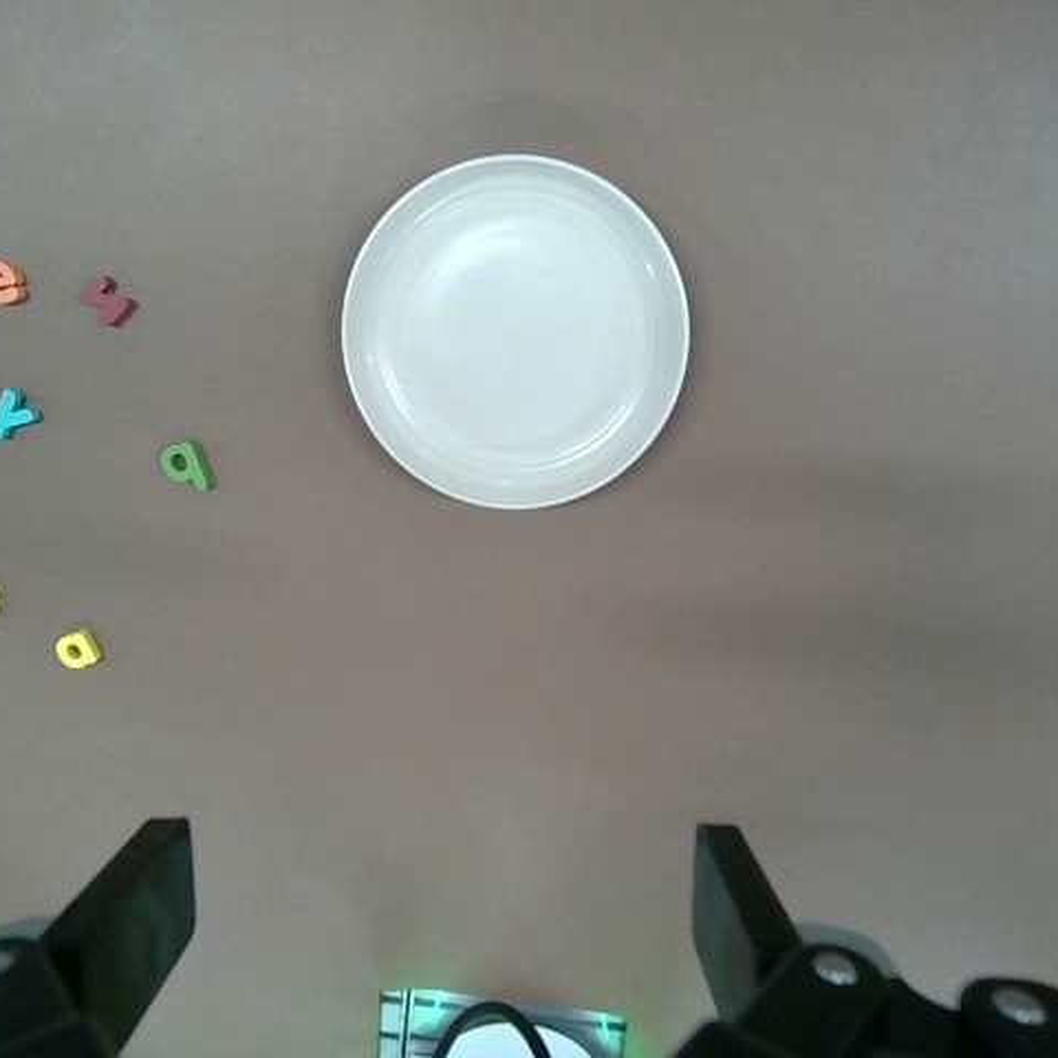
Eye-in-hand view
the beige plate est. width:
7.8 inches.
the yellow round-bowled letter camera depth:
23.3 inches.
